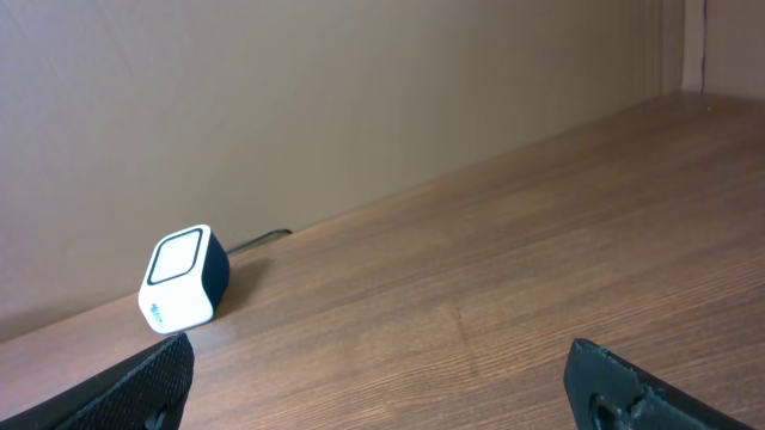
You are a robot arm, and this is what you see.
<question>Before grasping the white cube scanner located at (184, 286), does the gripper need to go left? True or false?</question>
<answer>True.</answer>
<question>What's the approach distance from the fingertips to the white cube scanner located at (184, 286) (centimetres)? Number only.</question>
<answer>31.5</answer>
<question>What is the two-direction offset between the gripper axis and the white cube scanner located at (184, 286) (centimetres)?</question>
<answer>23.8 left, 20.3 down</answer>
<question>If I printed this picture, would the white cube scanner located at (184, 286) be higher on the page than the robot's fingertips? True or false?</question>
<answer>True.</answer>
